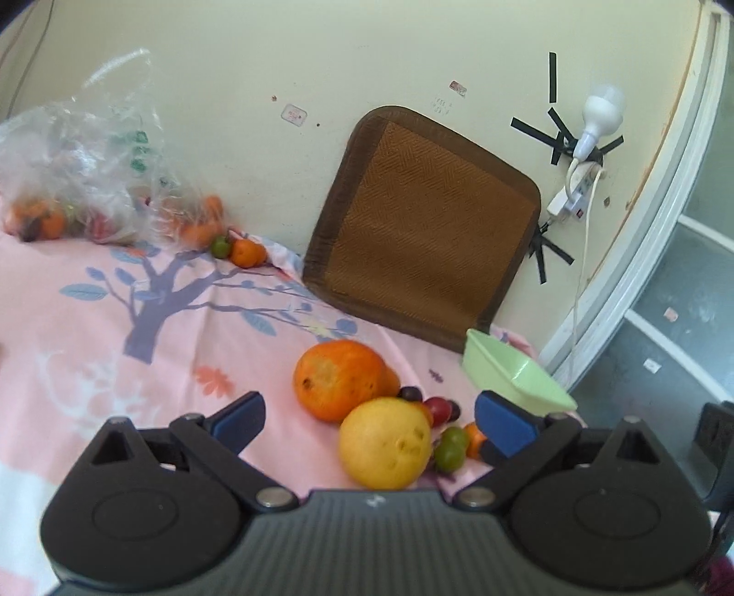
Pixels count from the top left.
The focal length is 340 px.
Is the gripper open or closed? It's open.
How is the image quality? The picture is fairly bright but a little soft and hazy.
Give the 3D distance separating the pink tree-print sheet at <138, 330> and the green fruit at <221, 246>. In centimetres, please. 21.4 cm
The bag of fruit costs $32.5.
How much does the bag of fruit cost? $32.5
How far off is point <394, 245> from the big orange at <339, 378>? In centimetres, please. 35.1 cm
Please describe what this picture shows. A black gripper with blue pads reaches toward a group of colourful fruit on a pink patterned cloth, with a brown panel, a pale green container and bags of fruit behind.
